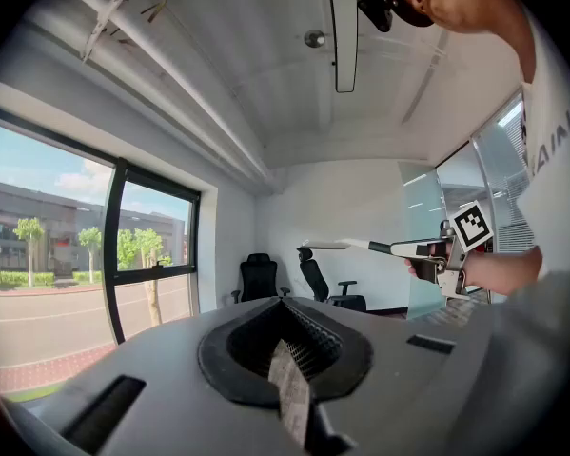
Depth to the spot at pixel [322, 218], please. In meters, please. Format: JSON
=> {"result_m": 2.2}
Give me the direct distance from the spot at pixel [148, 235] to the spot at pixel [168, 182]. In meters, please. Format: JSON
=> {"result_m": 0.6}
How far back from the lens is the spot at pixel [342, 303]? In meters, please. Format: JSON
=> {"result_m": 1.3}
